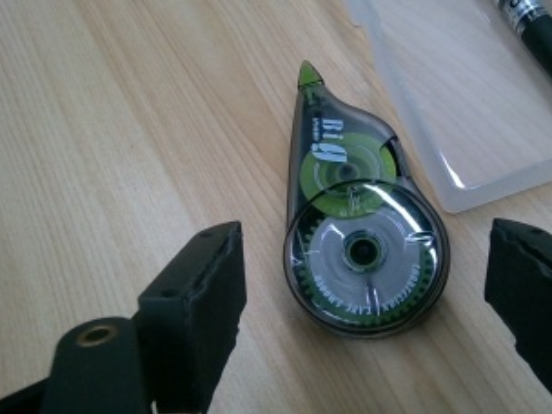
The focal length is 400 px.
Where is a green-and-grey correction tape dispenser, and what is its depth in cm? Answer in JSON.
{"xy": [367, 240], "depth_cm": 11.7}
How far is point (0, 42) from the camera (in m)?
0.18
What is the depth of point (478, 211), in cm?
13.2
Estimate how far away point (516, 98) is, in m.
0.15
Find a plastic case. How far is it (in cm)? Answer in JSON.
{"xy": [502, 138], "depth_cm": 14.1}
